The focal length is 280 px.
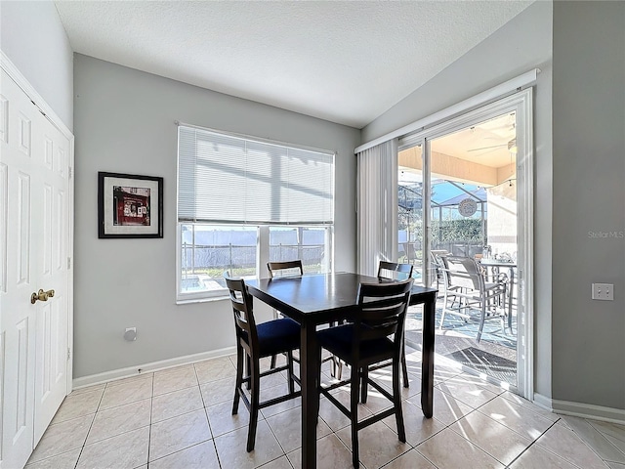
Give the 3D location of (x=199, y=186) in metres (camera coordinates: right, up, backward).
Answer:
(-1.18, 0.51, -2.95)

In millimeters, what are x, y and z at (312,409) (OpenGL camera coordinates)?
(3, -940, -1516)

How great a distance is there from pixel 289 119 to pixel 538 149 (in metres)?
2.53

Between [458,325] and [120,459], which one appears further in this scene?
[458,325]

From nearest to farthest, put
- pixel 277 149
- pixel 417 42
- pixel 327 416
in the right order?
pixel 327 416, pixel 417 42, pixel 277 149

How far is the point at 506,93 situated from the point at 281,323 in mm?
2621

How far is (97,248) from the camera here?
8.16 ft

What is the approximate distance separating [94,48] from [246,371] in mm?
2992

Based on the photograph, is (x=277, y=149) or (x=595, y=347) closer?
(x=595, y=347)

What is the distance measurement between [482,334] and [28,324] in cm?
348

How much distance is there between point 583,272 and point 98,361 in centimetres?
397

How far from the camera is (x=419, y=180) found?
3209 millimetres

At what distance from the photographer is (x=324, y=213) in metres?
3.78

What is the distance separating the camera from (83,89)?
2.44 metres

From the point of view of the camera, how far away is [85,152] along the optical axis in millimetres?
2438

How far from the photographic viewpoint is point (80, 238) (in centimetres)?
242

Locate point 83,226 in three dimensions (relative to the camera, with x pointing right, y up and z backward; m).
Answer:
(-1.97, 0.07, -2.43)

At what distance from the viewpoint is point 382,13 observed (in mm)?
2170

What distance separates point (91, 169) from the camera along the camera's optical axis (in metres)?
2.46

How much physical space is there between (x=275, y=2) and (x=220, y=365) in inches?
124

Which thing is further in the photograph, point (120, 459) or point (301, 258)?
point (301, 258)

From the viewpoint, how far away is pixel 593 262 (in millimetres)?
2021

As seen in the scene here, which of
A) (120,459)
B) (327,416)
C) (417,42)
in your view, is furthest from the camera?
(417,42)
